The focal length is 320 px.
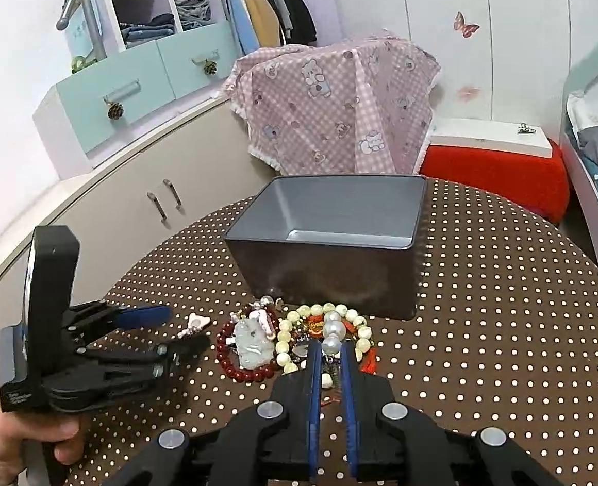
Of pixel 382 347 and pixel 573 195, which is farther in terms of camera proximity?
pixel 573 195

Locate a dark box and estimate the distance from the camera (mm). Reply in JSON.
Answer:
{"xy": [330, 249], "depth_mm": 202}

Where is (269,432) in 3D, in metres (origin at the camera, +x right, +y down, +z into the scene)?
(-0.008, 0.044, 0.065)

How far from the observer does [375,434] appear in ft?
0.205

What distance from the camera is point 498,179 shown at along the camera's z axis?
1146 mm

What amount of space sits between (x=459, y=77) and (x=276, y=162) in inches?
38.62

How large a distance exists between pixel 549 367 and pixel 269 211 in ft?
0.863

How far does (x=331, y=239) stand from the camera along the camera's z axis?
312 millimetres

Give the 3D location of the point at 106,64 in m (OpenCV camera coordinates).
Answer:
(-0.569, -0.529, 0.696)

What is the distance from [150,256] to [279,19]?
126.7cm

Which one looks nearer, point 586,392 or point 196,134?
point 586,392

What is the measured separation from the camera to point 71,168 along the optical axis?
0.832 meters

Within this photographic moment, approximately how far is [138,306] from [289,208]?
0.195 meters

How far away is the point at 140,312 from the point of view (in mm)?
261

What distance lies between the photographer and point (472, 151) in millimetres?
1149

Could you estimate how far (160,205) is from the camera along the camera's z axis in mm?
866

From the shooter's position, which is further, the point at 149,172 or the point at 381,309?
the point at 149,172

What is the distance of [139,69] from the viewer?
79.5 centimetres
